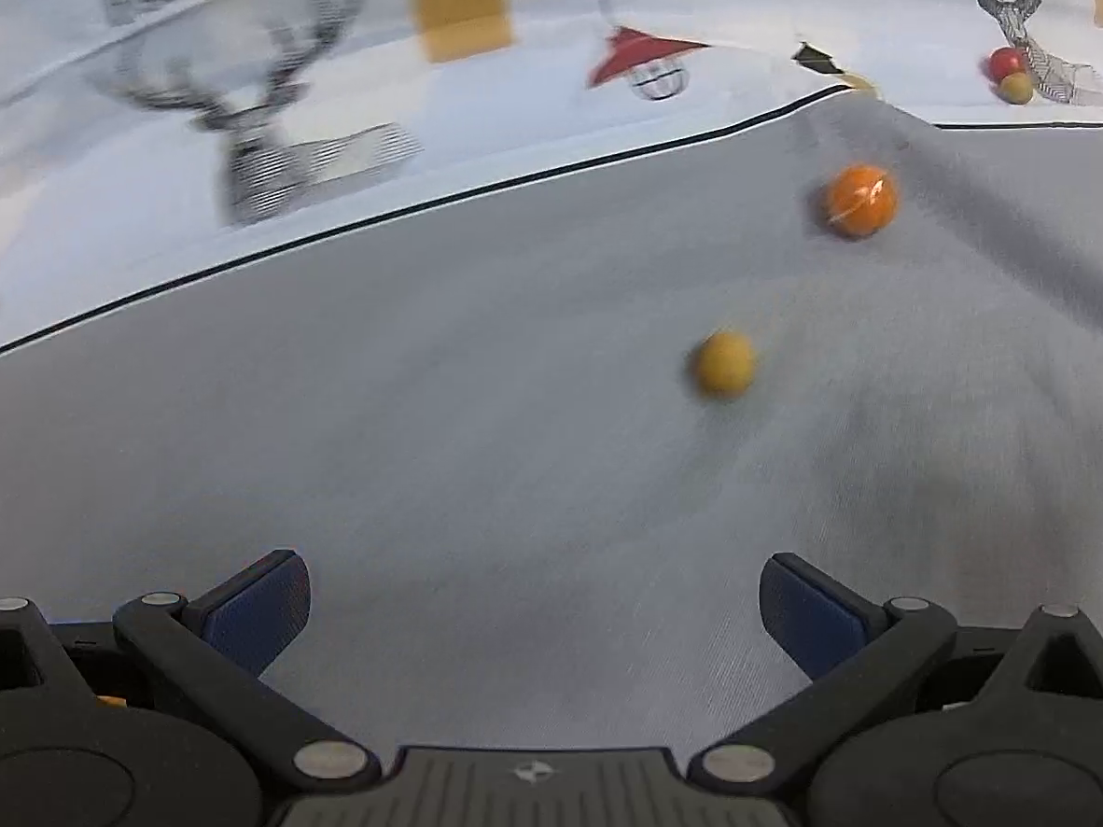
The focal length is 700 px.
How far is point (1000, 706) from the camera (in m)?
0.061
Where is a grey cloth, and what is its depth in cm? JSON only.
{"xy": [1002, 404], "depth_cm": 27.5}
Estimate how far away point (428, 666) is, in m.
0.240
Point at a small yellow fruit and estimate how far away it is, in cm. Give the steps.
Location: (727, 358)
Opposite edges: (724, 330), (724, 397)
Apparent size = 397 - 330 = 67 px
Real size ~ 2.8 cm
Distance from the camera = focal length * real size / apparent size = 700 * 2.8 / 67 = 29.3 cm
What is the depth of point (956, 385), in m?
0.283
